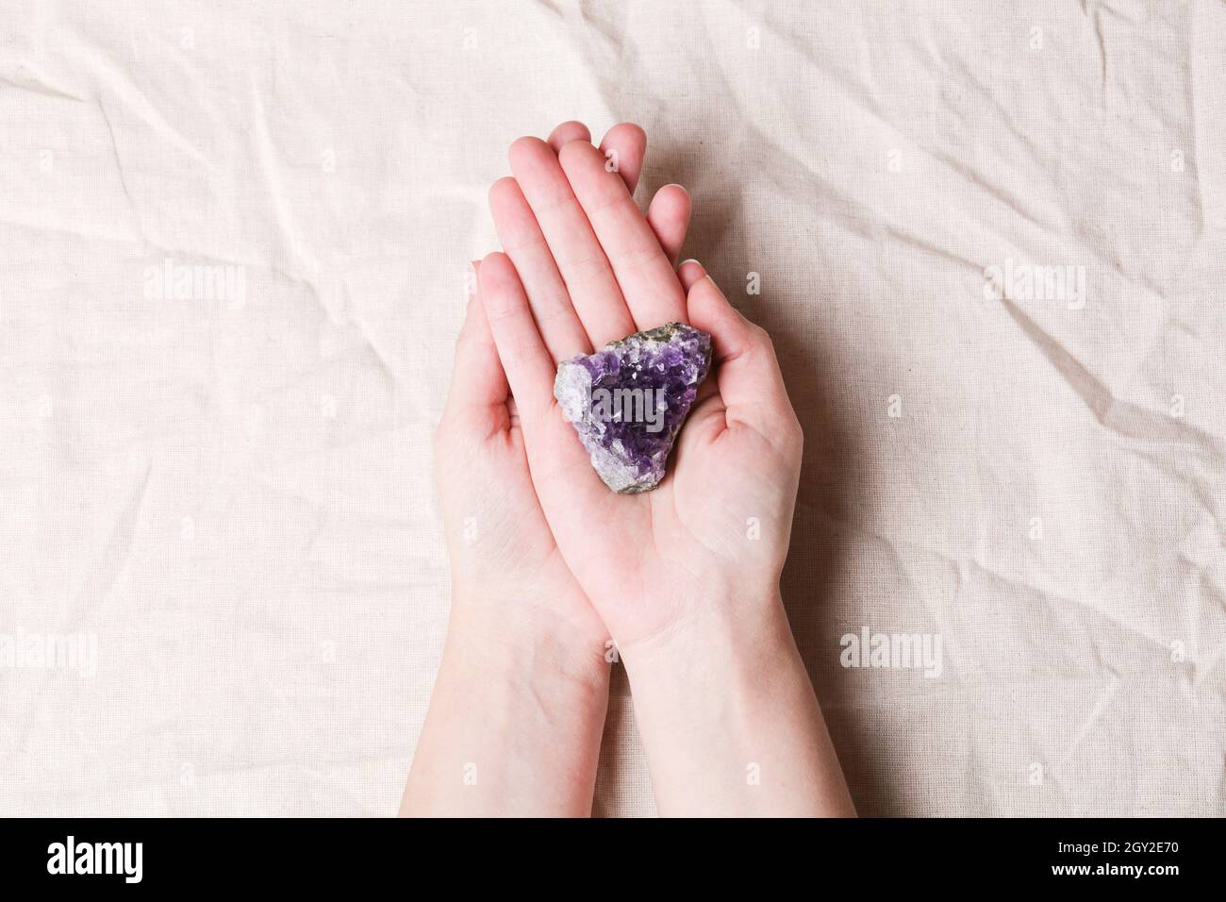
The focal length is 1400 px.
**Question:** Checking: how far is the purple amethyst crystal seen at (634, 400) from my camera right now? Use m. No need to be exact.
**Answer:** 0.48 m

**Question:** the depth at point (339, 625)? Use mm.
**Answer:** 543 mm

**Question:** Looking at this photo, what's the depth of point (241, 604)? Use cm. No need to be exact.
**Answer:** 55 cm

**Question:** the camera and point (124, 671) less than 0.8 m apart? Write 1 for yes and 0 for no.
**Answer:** 1

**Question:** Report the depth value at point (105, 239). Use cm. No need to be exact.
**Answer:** 56 cm

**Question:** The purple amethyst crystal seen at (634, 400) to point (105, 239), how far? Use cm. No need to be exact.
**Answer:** 24 cm

